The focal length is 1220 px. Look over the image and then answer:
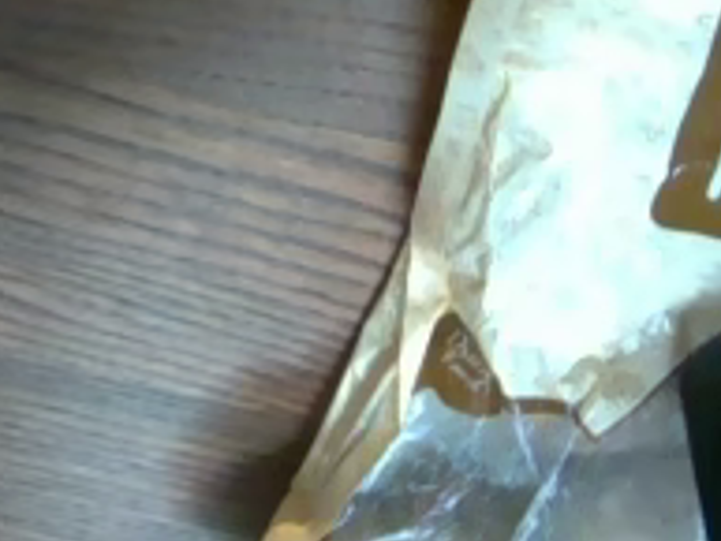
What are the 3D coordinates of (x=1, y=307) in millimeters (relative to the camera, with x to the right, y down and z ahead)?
(-82, 9, 270)

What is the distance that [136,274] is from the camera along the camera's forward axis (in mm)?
271

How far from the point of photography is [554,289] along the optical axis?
260 mm

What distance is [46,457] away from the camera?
292 mm

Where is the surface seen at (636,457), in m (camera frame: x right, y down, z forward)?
(0.057, 0.039, 0.281)

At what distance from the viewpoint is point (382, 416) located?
273mm

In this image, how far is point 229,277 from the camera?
274 millimetres

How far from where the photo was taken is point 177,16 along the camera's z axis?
24.3 cm

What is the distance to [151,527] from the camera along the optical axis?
0.306 metres

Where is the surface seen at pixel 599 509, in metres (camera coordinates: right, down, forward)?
(0.049, 0.050, 0.280)

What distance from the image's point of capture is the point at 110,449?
293 mm

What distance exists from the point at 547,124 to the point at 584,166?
1.2cm

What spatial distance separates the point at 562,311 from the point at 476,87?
0.050m

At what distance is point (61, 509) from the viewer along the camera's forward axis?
0.300 meters
